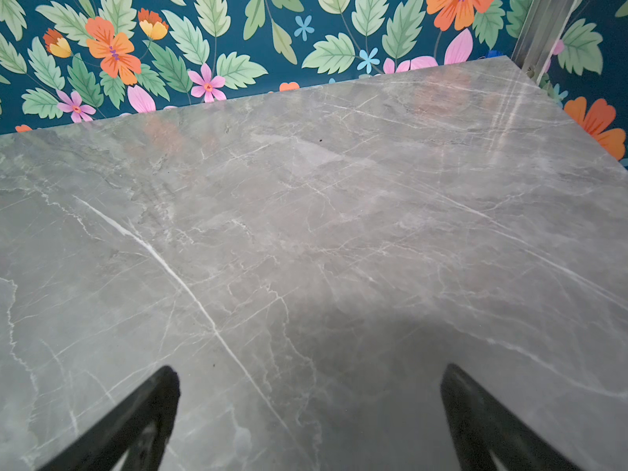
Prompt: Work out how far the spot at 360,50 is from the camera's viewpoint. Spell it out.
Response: three hundred sixty-one millimetres

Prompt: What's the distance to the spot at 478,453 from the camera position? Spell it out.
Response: eighty-two millimetres

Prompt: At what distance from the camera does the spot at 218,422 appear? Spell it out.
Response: one hundred fifty-three millimetres

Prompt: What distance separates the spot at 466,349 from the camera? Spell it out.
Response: one hundred sixty-two millimetres

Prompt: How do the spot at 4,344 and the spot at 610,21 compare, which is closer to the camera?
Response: the spot at 4,344

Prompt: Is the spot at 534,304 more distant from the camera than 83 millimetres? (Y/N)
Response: Y

